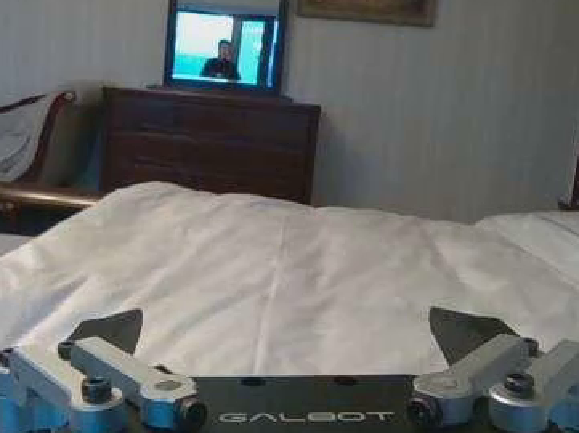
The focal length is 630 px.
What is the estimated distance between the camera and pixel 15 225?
306.2cm

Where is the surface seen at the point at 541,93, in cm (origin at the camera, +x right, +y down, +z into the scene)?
(141.7, -69.6, 361.4)

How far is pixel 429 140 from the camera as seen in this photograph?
366.9cm

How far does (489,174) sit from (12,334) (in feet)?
10.830

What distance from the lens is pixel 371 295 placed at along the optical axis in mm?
1067

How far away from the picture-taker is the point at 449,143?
12.048 feet

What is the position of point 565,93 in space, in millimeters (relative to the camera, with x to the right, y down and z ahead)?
(1550, -695, 3613)

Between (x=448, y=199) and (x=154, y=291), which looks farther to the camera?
(x=448, y=199)

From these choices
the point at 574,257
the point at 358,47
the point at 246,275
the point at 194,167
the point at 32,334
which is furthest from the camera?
the point at 358,47

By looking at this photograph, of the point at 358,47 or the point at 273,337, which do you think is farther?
the point at 358,47

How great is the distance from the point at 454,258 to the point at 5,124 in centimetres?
298.1

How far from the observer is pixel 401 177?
3712mm

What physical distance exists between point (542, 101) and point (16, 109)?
2998 mm

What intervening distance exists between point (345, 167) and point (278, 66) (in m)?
0.701

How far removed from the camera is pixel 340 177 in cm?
371.5

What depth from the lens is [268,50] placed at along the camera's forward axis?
355.4 centimetres

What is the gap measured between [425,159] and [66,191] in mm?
2347

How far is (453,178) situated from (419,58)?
0.717m

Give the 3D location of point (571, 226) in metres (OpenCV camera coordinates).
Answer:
(0.666, 0.023, 1.539)

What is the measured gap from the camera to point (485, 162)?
3690 mm

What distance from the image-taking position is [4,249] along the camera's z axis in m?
1.610

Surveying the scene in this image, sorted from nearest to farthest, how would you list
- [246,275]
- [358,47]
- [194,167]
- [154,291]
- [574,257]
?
[154,291] → [246,275] → [574,257] → [194,167] → [358,47]

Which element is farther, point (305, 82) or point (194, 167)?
point (305, 82)
